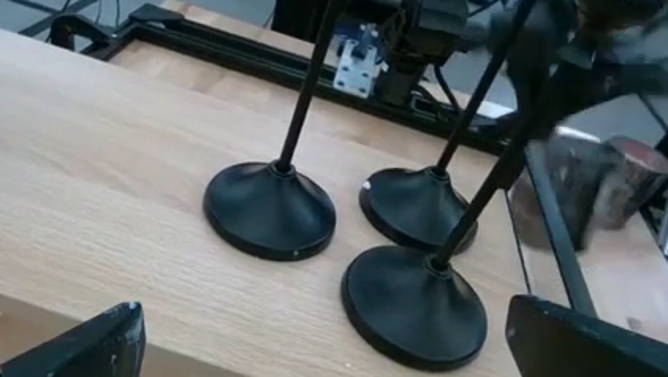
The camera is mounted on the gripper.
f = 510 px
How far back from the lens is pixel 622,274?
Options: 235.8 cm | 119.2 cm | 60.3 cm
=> 60.3 cm
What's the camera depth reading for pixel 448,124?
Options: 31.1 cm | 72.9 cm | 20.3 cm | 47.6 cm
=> 72.9 cm
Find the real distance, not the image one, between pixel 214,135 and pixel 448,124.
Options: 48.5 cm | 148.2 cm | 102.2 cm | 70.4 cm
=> 48.5 cm
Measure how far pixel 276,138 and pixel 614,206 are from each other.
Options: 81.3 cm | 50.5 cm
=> 50.5 cm
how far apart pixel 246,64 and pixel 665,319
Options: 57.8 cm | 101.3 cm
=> 57.8 cm
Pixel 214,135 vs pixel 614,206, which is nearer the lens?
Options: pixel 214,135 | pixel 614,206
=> pixel 214,135
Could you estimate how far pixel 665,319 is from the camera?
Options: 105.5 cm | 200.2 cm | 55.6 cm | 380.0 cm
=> 55.6 cm
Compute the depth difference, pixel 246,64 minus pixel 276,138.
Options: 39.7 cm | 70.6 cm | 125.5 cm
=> 39.7 cm
